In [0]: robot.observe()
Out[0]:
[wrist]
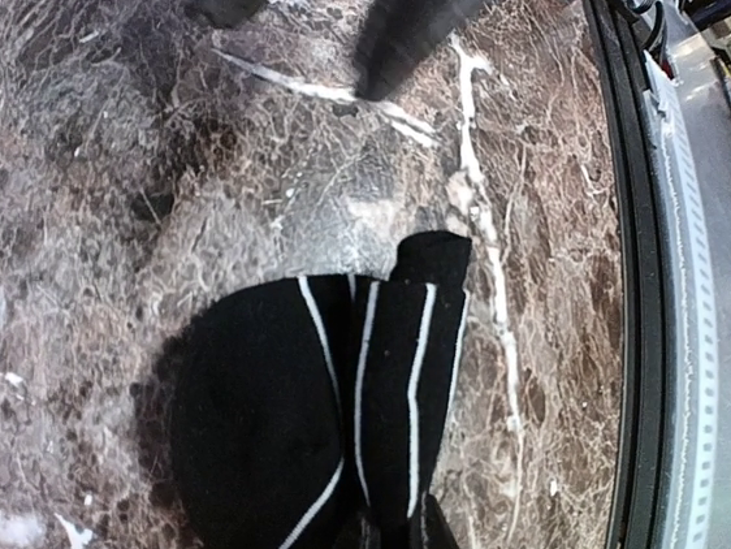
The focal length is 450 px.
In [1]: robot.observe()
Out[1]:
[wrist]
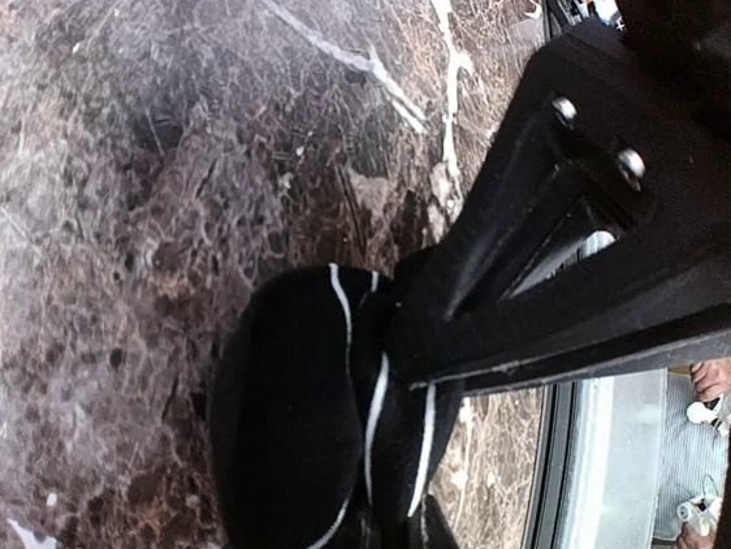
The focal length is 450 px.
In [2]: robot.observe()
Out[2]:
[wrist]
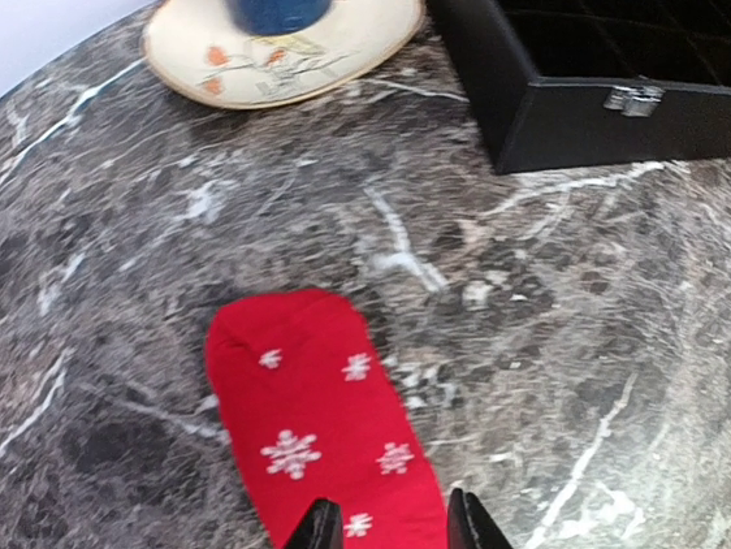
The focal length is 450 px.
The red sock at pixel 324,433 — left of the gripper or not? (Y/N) Y
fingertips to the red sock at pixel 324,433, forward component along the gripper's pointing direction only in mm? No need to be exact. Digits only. 83
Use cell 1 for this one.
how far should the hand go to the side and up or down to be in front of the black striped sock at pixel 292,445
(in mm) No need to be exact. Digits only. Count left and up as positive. (20, 22)
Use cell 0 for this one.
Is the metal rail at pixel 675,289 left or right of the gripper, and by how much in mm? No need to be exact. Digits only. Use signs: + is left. -159
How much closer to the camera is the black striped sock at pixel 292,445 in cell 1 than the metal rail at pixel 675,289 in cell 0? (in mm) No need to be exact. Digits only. 132
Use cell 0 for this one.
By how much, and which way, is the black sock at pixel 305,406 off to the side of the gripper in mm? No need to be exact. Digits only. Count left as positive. 18
